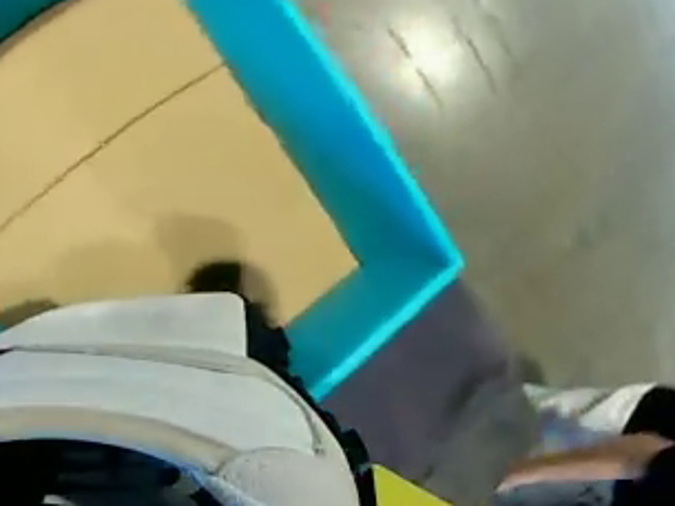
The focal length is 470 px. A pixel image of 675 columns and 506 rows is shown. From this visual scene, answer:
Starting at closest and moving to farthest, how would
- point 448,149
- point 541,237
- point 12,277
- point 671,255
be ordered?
point 12,277 < point 448,149 < point 541,237 < point 671,255

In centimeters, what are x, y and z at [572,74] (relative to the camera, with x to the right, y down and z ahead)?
(91.6, -73.1, 158.4)

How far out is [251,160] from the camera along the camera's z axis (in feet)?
1.199

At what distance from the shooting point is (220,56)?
354 mm

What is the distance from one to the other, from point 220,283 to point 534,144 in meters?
1.442

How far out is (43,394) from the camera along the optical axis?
0.068 meters

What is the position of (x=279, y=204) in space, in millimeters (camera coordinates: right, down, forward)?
(-46, -40, 373)

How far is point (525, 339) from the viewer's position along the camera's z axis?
148.9 cm

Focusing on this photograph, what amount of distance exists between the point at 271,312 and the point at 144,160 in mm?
159

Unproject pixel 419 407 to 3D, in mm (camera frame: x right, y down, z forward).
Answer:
(79, 148, 426)

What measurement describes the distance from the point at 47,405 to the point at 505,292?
1.516 meters

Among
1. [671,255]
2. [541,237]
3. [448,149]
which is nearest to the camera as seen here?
[448,149]

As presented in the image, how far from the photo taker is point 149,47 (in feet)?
1.098

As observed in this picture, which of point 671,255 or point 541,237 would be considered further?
point 671,255

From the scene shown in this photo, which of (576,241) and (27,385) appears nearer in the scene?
(27,385)

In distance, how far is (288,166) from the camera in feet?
1.233

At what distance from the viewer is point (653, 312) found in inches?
69.80

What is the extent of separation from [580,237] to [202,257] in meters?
1.598

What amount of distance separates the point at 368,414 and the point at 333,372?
17.6 cm

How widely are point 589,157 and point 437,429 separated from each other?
61.78 inches

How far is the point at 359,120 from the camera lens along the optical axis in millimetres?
259

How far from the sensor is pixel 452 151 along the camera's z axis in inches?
54.31
